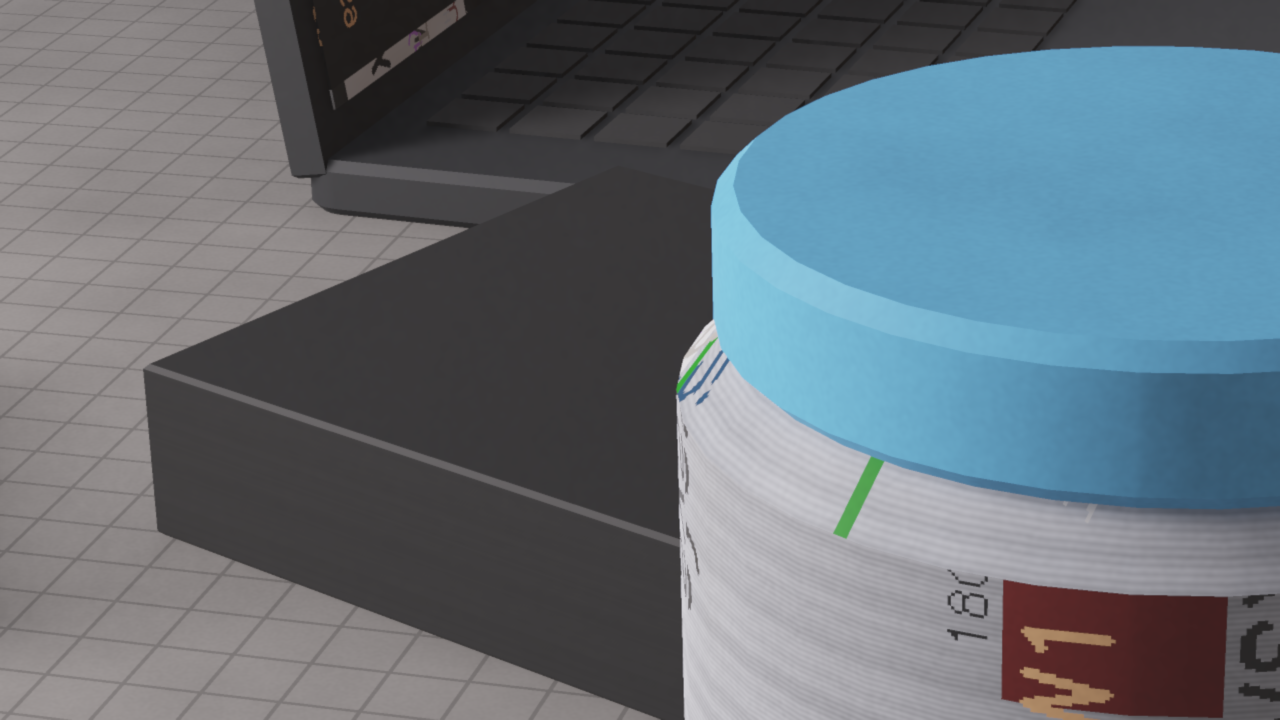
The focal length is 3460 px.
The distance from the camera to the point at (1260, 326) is 27.9 centimeters.
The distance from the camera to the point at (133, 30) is 84.4 centimeters.
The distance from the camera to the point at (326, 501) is 54.6 centimeters.
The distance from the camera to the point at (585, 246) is 61.0 centimeters.
